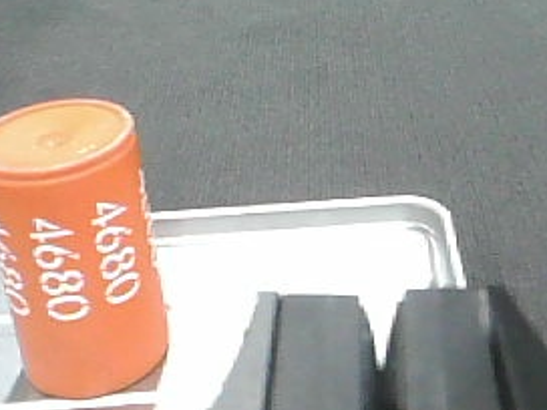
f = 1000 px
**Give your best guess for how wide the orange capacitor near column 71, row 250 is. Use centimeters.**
4.2 cm.

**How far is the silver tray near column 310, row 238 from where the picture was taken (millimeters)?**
376 mm.

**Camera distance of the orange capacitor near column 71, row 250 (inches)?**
11.1 in.

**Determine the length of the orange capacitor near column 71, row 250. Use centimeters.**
9.1 cm.

